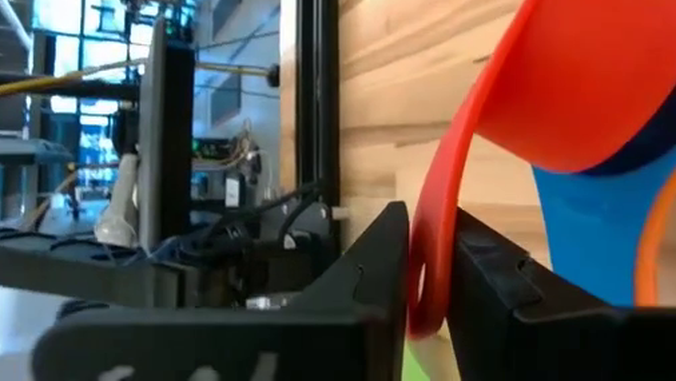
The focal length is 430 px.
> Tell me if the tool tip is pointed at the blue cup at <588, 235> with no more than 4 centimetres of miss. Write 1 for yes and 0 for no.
0
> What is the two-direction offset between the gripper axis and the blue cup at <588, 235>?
5.8 centimetres right; 2.4 centimetres down
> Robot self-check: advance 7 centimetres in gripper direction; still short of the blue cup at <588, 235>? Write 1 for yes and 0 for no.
0
